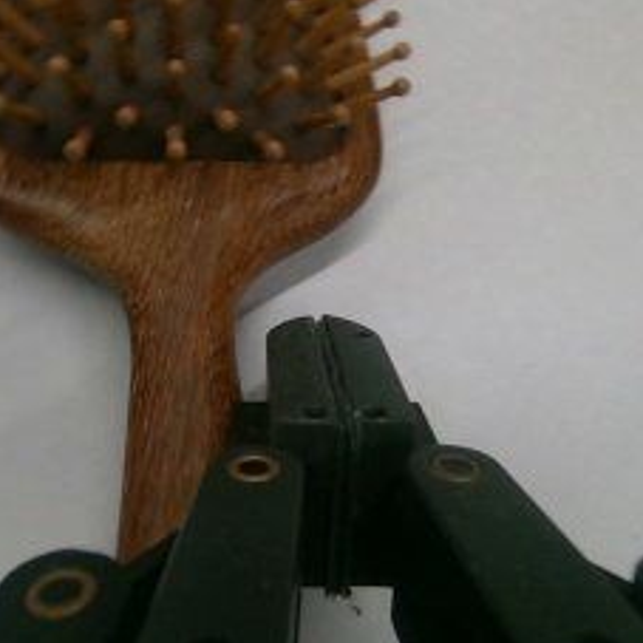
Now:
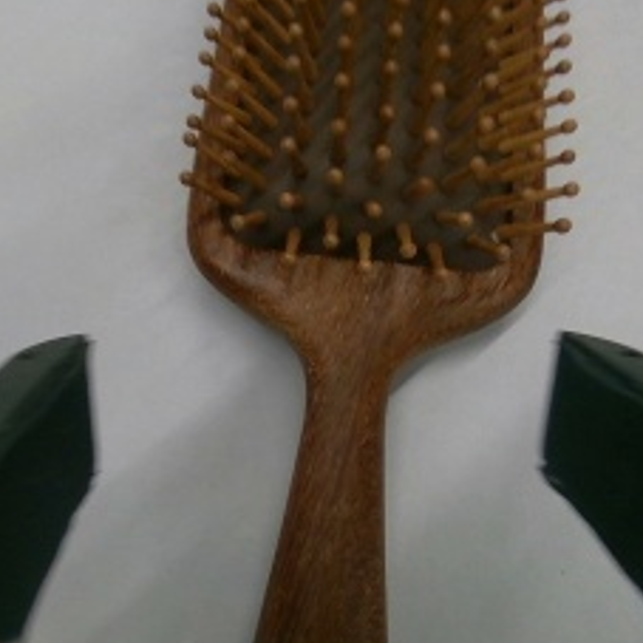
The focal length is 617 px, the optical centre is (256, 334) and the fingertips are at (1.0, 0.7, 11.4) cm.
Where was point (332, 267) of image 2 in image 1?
[140, 172]
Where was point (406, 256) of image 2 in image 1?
[229, 146]
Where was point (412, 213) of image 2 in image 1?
[226, 95]
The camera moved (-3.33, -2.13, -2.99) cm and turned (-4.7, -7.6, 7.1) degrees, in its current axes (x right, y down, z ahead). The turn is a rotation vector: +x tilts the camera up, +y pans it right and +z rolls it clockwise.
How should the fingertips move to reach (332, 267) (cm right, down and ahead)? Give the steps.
In image 1: (140, 172)
Lens distortion: small
Corrected for the turn = (140, 172) rotated by (4.7, 7.6, -7.1) degrees = (199, 131)
Parallax in y = 131 − 267 = -136 px
Pixels from centre = 131 − 334 = -203 px
Depth = (focal length × move down − pixels from centre × move ahead) ÷ parallax = (617 × (-2.13) − (-203) × (-2.99)) ÷ (-136) = (-1314.21 − 606.97) ÷ (-136) = -1921.18 ÷ (-136) = 14.1 cm
Right of the camera = (x − centre x) × depth ÷ focal length = (332 − 256) × 14.1 ÷ 617 = 1.7 cm
Down from the camera = (y − centre y) × depth ÷ focal length = (267 − 334) × 14.1 ÷ 617 = -1.5 cm
From the fingertips = (right, down, depth) − fingertips = (1.7, -1.5, 14.1) − (1.0, 0.7, 11.4) = (0.7, -2.2, 2.7) cm
Would the fingertips close on that exact spot? no
